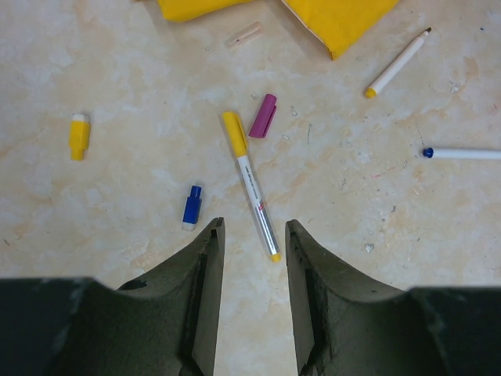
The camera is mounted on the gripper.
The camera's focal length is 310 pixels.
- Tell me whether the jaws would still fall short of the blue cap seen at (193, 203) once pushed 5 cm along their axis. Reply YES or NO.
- YES
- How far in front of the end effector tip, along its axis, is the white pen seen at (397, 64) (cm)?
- Roughly 18.6 cm
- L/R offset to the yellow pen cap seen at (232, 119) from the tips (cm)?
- Left by 2.2 cm
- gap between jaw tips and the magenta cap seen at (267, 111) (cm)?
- Roughly 15.2 cm
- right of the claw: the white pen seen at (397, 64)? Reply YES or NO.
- YES
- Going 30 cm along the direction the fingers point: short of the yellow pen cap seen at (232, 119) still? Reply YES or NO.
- NO
